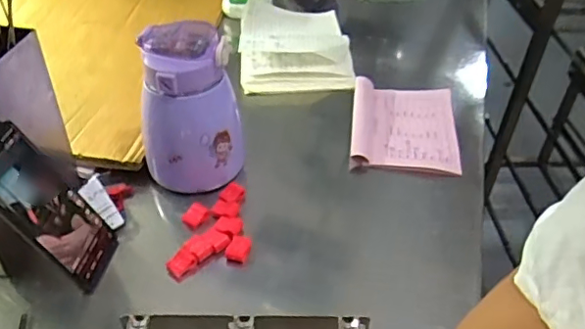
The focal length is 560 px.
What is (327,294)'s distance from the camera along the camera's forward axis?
1.48 metres

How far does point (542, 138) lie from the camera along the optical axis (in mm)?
1758

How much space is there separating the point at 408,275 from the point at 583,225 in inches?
51.29

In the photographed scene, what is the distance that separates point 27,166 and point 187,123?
6.49 inches

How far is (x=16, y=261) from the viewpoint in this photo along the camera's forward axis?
545mm

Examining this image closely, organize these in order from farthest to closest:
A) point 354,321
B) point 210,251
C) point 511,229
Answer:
point 511,229
point 210,251
point 354,321

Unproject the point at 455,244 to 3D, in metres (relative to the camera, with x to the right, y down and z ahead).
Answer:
(0.424, 0.208, 1.453)

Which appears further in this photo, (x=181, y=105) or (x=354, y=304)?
(x=354, y=304)

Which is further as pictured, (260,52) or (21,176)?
(260,52)

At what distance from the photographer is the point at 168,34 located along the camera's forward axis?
0.59 m

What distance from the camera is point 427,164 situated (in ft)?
2.31

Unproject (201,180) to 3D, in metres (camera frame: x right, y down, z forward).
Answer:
(-0.105, 0.019, 0.642)

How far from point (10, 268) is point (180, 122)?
0.738ft

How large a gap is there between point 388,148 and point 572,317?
0.44m

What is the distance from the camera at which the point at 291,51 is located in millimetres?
850

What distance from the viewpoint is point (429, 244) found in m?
1.44

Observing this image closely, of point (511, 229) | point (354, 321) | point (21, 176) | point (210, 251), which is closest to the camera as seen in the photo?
point (354, 321)

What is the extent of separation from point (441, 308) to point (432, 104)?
32.70 inches

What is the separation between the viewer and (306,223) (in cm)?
133.8

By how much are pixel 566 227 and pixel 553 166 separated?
1771 millimetres

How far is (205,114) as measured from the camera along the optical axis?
610 millimetres

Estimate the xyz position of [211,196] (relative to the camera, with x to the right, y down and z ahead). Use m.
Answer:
(-0.096, 0.037, 0.654)

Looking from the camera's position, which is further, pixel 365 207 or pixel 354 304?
pixel 354 304
